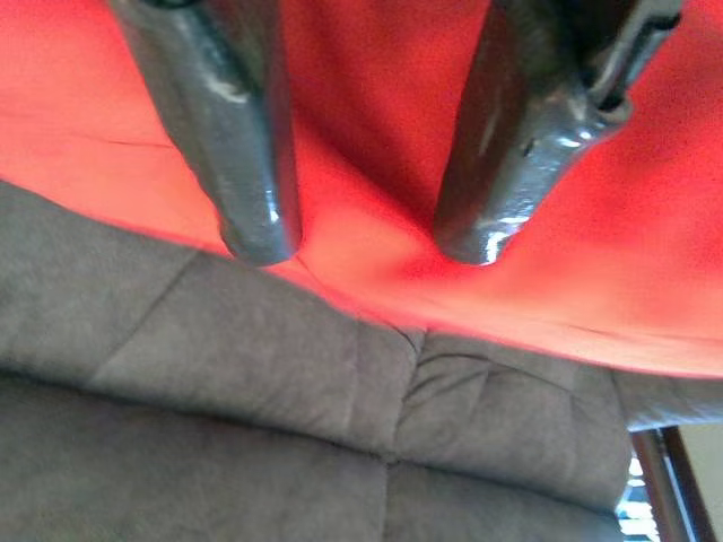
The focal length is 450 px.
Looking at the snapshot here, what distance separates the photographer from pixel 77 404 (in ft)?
1.386

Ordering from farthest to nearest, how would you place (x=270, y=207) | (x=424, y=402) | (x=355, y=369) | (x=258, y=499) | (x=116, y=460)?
(x=424, y=402) → (x=355, y=369) → (x=258, y=499) → (x=116, y=460) → (x=270, y=207)

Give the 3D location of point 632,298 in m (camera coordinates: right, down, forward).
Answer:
(0.065, 0.007, 0.107)

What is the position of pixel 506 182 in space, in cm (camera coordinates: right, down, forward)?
(2.0, -1.3, 6.4)

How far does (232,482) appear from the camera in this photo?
477mm

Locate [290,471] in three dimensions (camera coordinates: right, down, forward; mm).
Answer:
(-88, 240, 532)

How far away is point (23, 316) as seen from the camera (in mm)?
401

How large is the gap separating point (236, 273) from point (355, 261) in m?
0.440

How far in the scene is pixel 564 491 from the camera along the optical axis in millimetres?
863

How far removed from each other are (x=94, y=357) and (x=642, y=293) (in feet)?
1.560

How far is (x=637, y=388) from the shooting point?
935mm

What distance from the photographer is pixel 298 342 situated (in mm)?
564

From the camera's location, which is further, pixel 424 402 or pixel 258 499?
pixel 424 402

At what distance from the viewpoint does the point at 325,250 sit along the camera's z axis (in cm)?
10.6

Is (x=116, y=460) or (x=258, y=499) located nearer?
(x=116, y=460)

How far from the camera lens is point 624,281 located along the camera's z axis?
10.5 cm

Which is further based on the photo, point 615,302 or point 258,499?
point 258,499

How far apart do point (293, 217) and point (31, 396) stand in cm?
44.6

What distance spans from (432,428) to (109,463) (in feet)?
1.509

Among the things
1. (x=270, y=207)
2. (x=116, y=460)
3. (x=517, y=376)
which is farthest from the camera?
(x=517, y=376)

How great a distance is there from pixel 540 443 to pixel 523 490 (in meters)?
0.089

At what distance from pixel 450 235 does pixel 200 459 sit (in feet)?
1.542

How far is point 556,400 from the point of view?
84.3 cm
